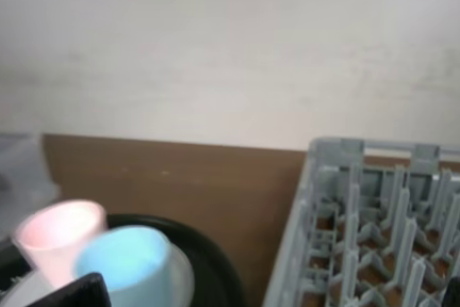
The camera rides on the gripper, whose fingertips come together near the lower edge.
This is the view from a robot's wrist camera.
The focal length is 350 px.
How far in the gripper's pointing direction does the blue cup seen at column 128, row 254 lie beyond the fingertips?
192 mm.
How far does the hand need to go straight ahead to be even with the pink cup seen at column 56, row 231?
215 mm.
Tell me the sideways offset of the pink cup seen at column 56, row 231 relative to the end effector.
Left 218 mm.
